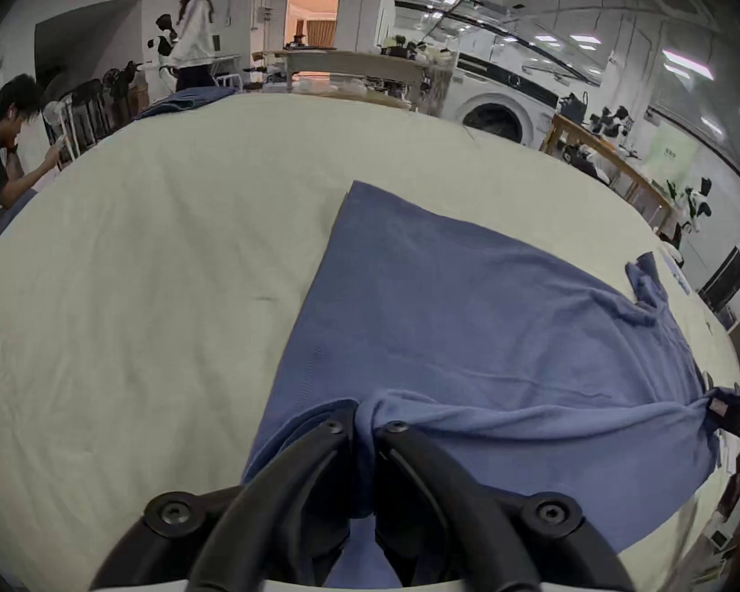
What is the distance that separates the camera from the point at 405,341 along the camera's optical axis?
0.552 ft

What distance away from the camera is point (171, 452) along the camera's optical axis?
0.316 ft

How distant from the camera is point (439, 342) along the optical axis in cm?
17.2

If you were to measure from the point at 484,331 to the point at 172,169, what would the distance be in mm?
418

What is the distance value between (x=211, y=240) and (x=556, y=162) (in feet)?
3.300

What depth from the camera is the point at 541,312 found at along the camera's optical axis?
0.202m

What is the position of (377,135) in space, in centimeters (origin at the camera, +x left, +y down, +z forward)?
(-1.7, -29.1, 41.0)

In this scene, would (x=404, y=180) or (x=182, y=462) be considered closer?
(x=182, y=462)

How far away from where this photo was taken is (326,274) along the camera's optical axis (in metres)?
0.185

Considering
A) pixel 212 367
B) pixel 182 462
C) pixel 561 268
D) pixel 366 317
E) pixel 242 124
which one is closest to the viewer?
pixel 182 462

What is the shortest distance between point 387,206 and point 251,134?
1.001 feet

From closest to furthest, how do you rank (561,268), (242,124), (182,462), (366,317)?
(182,462) → (366,317) → (561,268) → (242,124)

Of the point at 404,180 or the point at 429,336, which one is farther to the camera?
the point at 404,180

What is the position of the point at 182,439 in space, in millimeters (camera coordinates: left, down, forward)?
(104, 81, 103)

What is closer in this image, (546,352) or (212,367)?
(212,367)

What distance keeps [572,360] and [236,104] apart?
0.837 meters

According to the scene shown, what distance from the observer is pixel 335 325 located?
0.542ft

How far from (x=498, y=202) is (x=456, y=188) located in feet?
0.218

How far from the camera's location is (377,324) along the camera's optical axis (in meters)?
0.171

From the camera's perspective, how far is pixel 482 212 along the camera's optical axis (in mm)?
291

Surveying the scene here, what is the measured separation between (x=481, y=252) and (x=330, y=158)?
23.2 centimetres

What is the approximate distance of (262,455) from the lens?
11.3cm

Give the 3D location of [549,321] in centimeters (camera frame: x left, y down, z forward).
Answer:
(-16.4, 2.3, 19.8)
